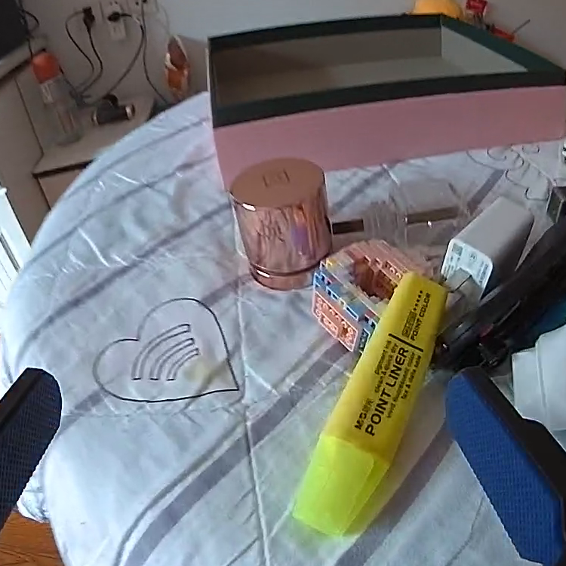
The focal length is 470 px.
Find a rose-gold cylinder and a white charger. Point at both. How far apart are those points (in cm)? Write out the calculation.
Rose-gold cylinder: at (278, 223), depth: about 21.4 cm
White charger: at (487, 246), depth: about 18.0 cm
Difference across the image: about 8.8 cm
Depth difference = 21.4 - 18.0 = 3.4 cm
Distance = sqrt(difference across the image^2 + depth difference^2) = sqrt(8.8^2 + 3.4^2) = 9.4 cm
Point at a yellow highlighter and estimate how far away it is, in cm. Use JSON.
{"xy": [374, 405], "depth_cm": 14.5}
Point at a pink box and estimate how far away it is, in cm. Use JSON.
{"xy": [389, 117], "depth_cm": 29.8}
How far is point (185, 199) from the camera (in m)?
0.31
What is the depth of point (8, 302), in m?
0.26
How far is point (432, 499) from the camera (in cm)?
12.9
